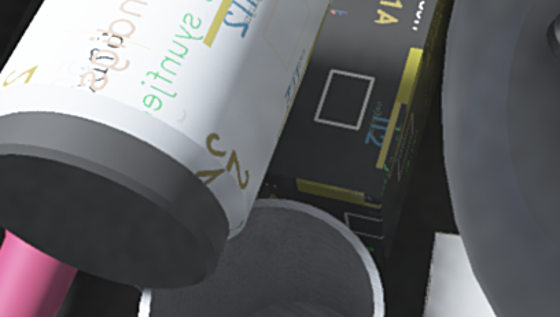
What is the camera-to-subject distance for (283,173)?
363 mm

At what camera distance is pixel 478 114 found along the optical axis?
0.282 meters

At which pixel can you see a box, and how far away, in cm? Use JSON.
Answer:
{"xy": [372, 55], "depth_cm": 38.5}

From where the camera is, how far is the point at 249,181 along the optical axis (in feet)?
0.916

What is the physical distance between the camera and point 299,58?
306 mm

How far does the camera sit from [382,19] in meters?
0.393

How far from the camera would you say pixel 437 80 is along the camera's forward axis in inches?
18.27
